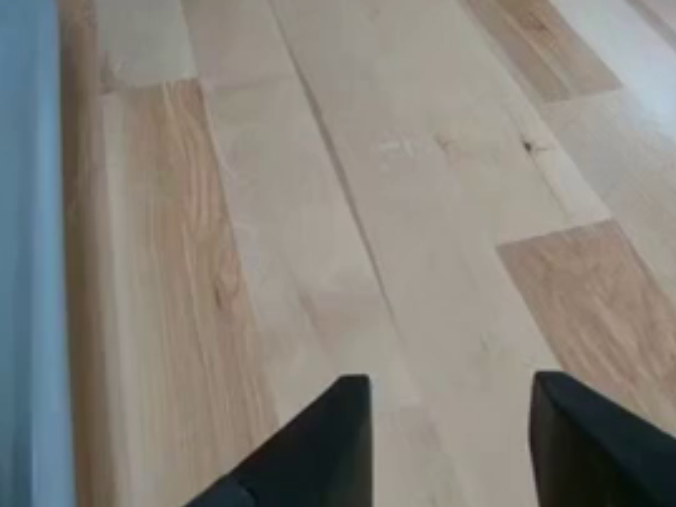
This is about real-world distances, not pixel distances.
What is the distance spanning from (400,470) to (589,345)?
0.243 feet

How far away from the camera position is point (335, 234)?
0.976 ft

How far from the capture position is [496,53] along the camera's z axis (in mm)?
375

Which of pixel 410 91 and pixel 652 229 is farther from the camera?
pixel 410 91

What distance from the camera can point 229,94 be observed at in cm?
36.7

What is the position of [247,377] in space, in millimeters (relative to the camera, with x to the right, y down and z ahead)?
(-28, 39, 255)

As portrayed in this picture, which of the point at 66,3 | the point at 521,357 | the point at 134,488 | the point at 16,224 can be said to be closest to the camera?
the point at 134,488

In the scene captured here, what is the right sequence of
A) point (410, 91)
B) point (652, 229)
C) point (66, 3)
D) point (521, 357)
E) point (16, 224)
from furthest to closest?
point (66, 3) → point (410, 91) → point (16, 224) → point (652, 229) → point (521, 357)

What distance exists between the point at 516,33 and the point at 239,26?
13.6 centimetres

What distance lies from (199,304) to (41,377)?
0.201 feet

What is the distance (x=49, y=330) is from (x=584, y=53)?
0.856 ft

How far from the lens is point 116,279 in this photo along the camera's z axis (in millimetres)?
290

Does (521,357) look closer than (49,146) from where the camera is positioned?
Yes

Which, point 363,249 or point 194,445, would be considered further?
point 363,249

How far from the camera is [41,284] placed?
10.16 inches

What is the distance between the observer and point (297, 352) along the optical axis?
0.260m

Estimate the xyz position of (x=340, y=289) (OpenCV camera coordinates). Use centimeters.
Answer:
(0.1, 1.2, 27.8)

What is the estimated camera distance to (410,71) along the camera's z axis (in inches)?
14.56

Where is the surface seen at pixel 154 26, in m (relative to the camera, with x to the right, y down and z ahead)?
(-0.091, -0.114, 0.416)

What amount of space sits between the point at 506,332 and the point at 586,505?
18.0 cm

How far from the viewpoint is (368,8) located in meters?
0.414

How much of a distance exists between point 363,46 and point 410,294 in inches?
6.34

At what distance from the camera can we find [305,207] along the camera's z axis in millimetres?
310
